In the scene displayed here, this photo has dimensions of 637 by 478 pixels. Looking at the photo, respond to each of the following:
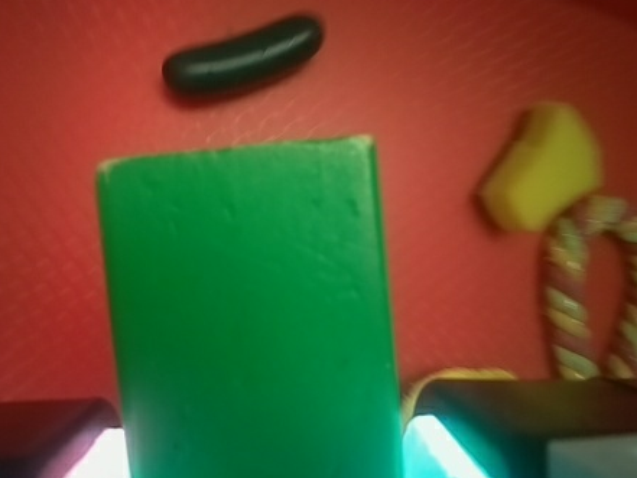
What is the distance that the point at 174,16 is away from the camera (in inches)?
8.47

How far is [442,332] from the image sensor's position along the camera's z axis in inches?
10.01

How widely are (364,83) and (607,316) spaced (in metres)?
0.189

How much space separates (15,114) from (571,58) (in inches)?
11.27

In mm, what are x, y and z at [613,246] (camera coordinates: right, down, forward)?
(164, 4, 279)

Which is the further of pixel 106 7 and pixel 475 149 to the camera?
pixel 475 149

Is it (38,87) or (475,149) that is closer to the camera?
(38,87)

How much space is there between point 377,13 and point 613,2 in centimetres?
13.9

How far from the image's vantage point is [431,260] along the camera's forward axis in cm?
25.2

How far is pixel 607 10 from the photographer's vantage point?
27.4 cm

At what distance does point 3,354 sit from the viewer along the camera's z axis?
20.0 centimetres

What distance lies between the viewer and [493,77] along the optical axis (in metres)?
0.257

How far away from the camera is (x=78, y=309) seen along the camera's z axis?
0.683 ft

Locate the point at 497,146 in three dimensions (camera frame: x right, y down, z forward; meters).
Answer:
(0.093, -0.048, 0.259)

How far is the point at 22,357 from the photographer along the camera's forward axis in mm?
202

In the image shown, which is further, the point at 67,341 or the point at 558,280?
the point at 558,280

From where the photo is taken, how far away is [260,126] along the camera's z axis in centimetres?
22.7

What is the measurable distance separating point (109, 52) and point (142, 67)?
1.6 cm

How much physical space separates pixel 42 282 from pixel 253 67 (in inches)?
5.38

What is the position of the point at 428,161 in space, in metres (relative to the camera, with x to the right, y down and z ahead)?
(0.055, -0.039, 0.250)

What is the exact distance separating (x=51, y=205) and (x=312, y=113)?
5.15 inches
